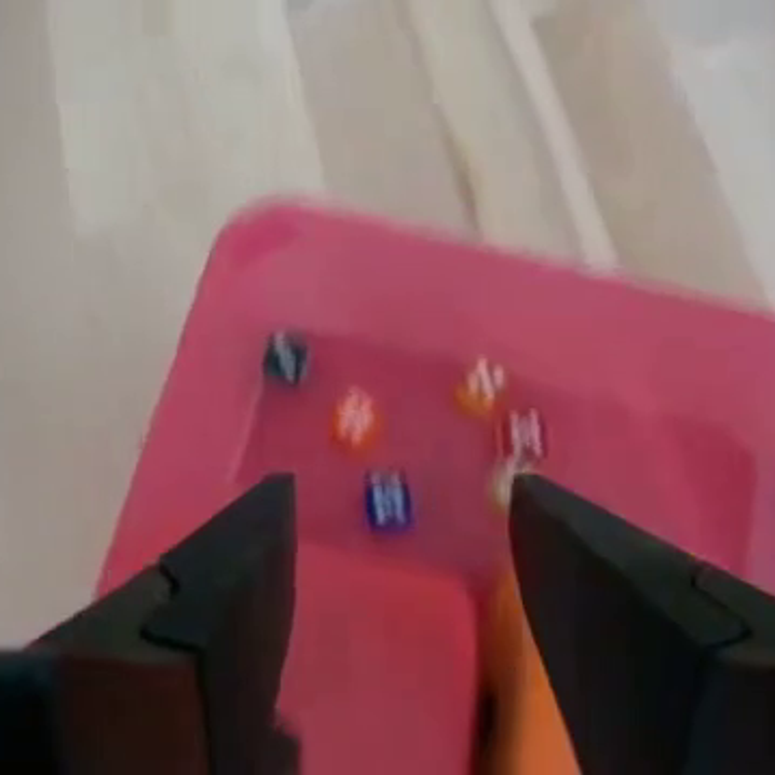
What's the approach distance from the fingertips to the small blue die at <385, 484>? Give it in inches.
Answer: approximately 4.2 in
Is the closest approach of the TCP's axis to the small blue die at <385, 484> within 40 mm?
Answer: no
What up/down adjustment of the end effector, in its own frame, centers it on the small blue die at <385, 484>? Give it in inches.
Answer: down 2.1 in
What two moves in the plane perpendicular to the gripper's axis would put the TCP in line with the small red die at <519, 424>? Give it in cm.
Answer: right 4.7 cm / down 3.8 cm
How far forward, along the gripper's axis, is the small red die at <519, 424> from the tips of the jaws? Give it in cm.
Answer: approximately 12.0 cm
